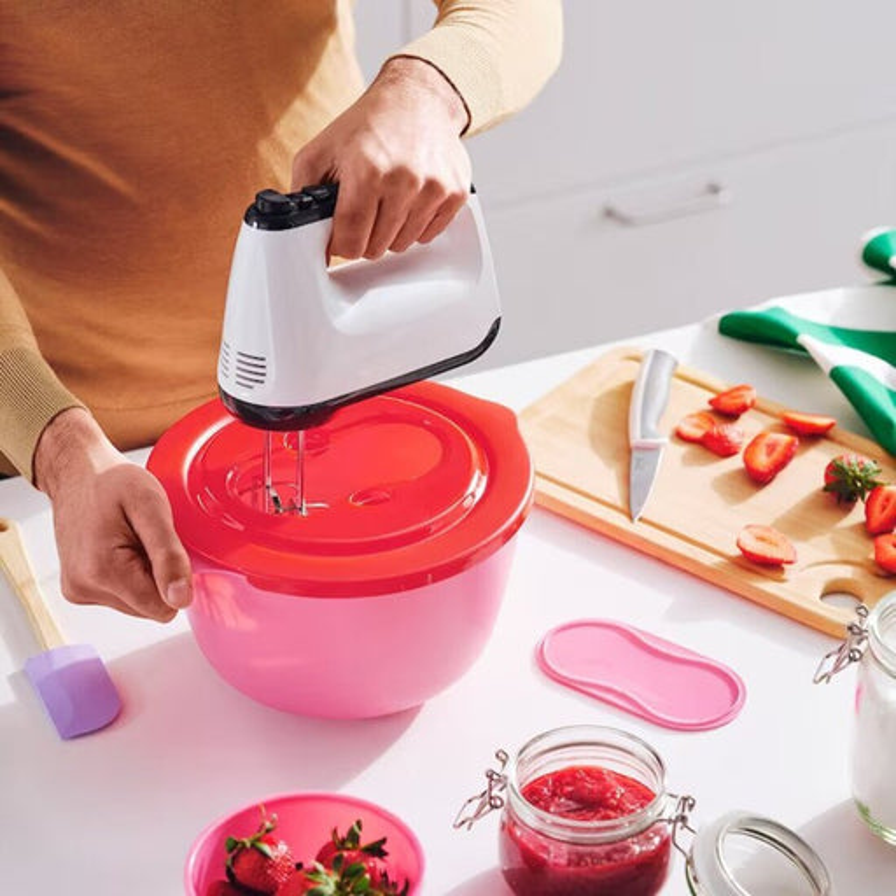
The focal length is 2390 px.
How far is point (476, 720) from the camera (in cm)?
153.1
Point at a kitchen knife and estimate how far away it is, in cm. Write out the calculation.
Pixel: (646, 426)
Edge pixels: (634, 522), (658, 349)
Apparent size = sqrt((658 - 634)**2 + (522 - 349)**2) = 175 px
Actual size ~ 13.3 cm
Distance = focal length * actual size / apparent size = 2390 * 13.3 / 175 = 181.6 cm
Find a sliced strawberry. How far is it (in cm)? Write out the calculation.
Pixel: (765, 545)
Edge pixels: (737, 536), (795, 557)
Apparent size = sqrt((795 - 737)**2 + (557 - 536)**2) = 62 px
Actual size ~ 4.3 cm
Distance = focal length * actual size / apparent size = 2390 * 4.3 / 62 = 165.8 cm
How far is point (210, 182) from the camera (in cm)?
190.3
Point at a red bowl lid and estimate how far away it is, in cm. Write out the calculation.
Pixel: (357, 490)
Edge pixels: (172, 504), (529, 480)
Apparent size = sqrt((529 - 172)**2 + (504 - 480)**2) = 358 px
Actual size ~ 22.9 cm
Distance = focal length * actual size / apparent size = 2390 * 22.9 / 358 = 152.9 cm
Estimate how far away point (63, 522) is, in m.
1.513
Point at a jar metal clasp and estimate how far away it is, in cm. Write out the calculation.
Pixel: (846, 648)
Edge pixels: (819, 683), (867, 608)
Apparent size = sqrt((867 - 819)**2 + (683 - 608)**2) = 89 px
Actual size ~ 5.4 cm
Distance = focal length * actual size / apparent size = 2390 * 5.4 / 89 = 145.0 cm
